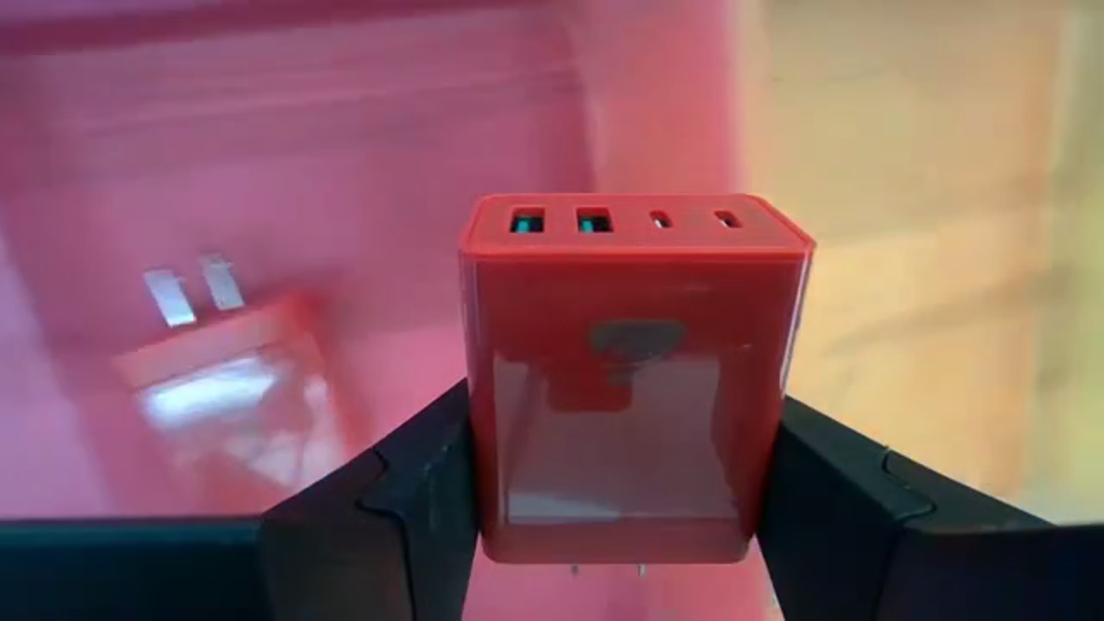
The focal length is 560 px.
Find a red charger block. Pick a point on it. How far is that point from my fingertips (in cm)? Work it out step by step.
Where the fingertips would meet: at (607, 413), depth: about 11.0 cm
Red charger block: at (635, 371), depth: about 7.7 cm
Forward = object depth - fingertip depth = 7.7 - 11.0 = -3.3 cm
Right of the fingertips: about 0.1 cm
Down from the fingertips: about -1.1 cm
Straight-line distance = sqrt(forward^2 + right^2 + down^2) = sqrt((-3.3)^2 + 0.1^2 + (-1.1)^2) = 3.5 cm
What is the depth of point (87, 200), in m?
0.151
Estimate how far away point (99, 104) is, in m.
0.147
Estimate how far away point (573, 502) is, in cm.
8.5
